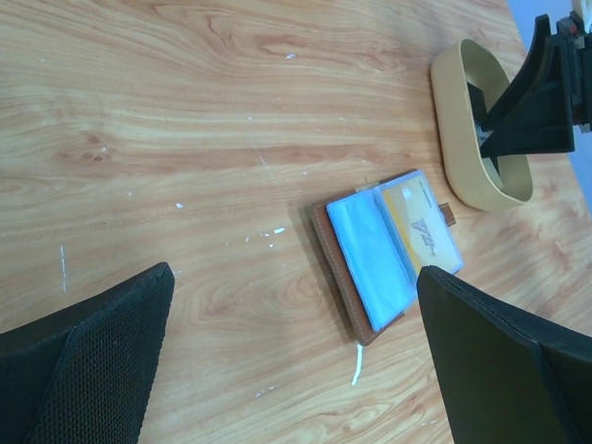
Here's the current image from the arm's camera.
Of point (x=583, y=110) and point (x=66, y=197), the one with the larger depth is point (x=583, y=110).
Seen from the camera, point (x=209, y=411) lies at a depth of 8.8 in.
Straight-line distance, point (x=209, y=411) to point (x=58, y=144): 6.4 in.
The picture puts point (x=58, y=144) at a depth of 8.6 in.
